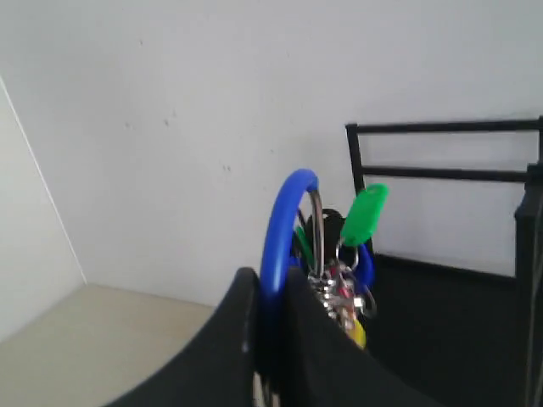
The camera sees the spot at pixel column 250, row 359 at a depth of 3.0in.
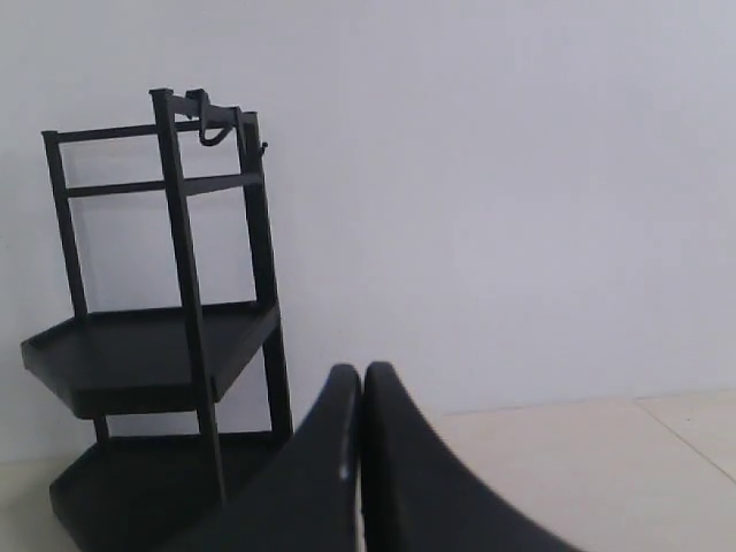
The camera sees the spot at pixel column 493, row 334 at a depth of 27.3in.
